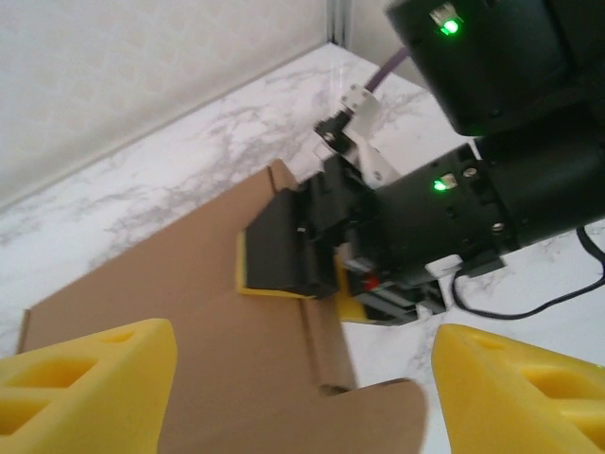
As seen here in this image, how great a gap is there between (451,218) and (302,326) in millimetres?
94

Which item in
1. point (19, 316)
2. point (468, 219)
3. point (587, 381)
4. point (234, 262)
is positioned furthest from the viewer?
point (19, 316)

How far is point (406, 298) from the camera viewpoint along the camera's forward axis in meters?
0.195

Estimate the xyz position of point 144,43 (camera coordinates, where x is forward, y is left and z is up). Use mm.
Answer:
(516, 221, 257)

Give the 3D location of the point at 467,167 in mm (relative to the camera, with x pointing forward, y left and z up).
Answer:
(162, -73, 25)

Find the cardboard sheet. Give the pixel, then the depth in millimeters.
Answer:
(180, 302), 250 millimeters

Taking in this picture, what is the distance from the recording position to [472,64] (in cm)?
12.6

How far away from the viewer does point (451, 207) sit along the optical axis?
6.41 inches

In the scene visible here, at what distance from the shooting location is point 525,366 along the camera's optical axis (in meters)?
0.069

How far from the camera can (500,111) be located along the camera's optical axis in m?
0.133

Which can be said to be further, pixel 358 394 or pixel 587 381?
pixel 358 394

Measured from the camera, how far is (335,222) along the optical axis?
172 mm

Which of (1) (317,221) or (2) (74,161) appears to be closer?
(1) (317,221)

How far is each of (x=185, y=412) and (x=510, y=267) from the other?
35.4cm

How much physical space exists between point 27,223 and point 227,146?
28.0cm

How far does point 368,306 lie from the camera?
22.3 cm

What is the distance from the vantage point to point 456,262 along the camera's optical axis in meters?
0.170

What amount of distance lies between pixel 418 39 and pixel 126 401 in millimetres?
138
